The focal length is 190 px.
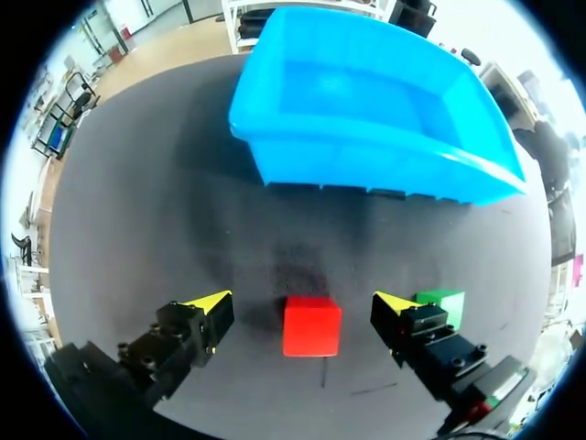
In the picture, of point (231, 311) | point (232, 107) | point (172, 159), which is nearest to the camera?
point (232, 107)

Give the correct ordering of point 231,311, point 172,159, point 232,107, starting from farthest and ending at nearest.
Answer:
1. point 172,159
2. point 231,311
3. point 232,107

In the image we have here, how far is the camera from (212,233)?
4.83 inches

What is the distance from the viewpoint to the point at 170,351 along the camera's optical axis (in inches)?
1.71

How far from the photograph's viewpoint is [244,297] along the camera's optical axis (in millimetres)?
116

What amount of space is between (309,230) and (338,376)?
0.111m

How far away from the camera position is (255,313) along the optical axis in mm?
115

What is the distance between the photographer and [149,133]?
0.443 ft

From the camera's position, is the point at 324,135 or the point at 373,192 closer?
the point at 324,135

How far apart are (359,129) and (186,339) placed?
100mm

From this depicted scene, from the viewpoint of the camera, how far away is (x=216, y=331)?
0.079m

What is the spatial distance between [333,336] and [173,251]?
0.121m

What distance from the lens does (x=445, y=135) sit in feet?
0.490

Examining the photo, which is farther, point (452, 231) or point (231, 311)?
point (452, 231)

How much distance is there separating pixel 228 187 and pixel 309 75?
0.432ft

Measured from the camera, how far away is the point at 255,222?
12.6cm

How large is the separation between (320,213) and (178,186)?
11.1 cm

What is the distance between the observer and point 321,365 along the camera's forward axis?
109mm

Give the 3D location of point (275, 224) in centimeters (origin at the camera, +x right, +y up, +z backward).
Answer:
(-1.7, 0.0, -12.6)

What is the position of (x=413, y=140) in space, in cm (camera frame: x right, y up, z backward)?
(4.4, 3.3, -6.2)

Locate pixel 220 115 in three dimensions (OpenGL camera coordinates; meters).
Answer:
(-0.072, 0.096, -0.141)

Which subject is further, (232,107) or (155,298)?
(155,298)

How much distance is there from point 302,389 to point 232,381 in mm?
53
